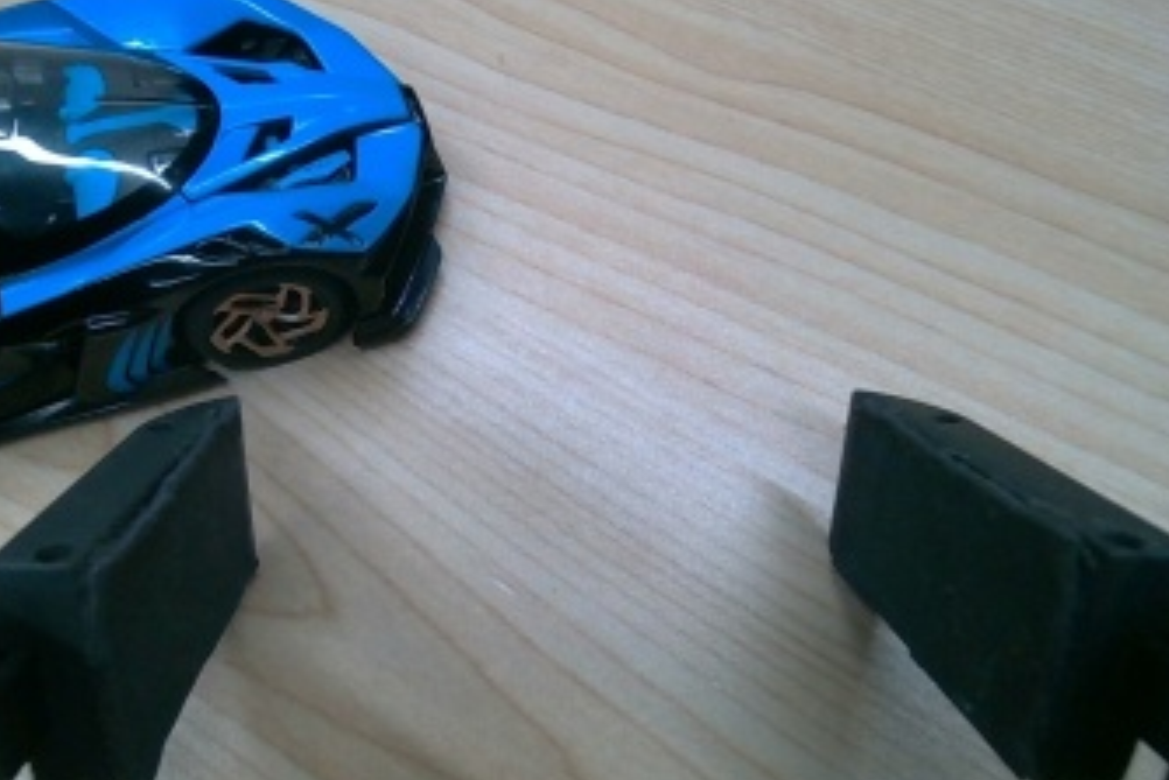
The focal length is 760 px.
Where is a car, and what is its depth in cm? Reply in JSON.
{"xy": [89, 194], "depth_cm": 9.9}
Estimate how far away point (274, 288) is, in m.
0.10
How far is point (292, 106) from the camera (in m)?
0.12
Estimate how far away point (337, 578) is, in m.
0.10
